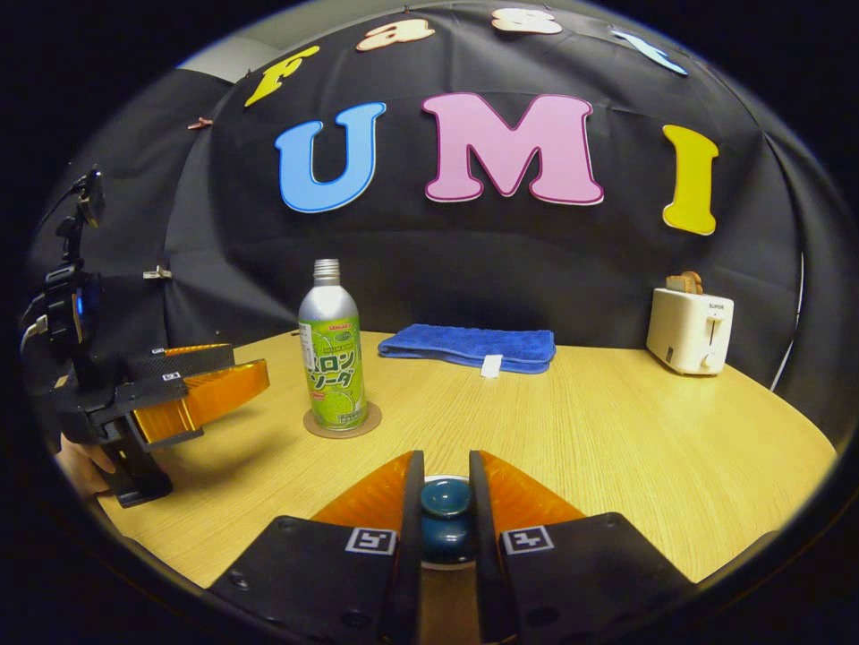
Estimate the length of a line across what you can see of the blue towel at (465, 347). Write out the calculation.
Real size: about 37.7 cm
Edges: (379, 343), (554, 352)
Size in pixels = sqrt((554 - 379)^2 + (352 - 343)^2) = 175 px
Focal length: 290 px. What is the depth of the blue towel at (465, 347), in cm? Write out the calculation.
Distance = focal length * real size / size in pixels = 290 * 37.7 / 175 = 62.5 cm
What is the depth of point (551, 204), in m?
0.531
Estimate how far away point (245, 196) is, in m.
0.611
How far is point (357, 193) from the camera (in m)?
0.582
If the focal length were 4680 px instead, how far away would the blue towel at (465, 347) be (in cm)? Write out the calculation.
Distance = focal length * real size / size in pixels = 4680 * 37.7 / 175 = 1008.2 cm
